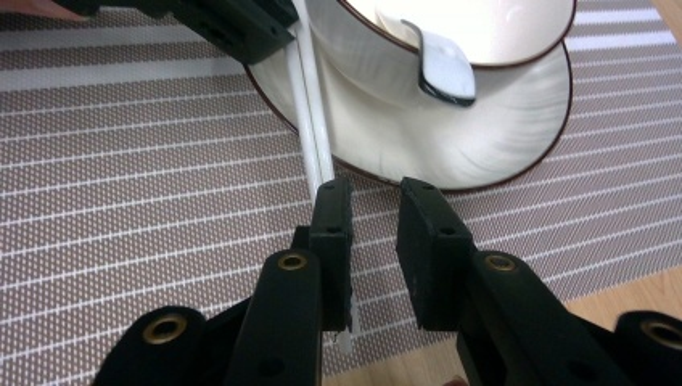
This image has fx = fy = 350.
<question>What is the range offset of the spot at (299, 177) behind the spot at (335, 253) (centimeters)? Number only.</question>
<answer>9.7</answer>
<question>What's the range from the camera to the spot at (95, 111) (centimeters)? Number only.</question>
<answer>16.3</answer>
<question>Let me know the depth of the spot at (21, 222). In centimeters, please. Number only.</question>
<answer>14.1</answer>
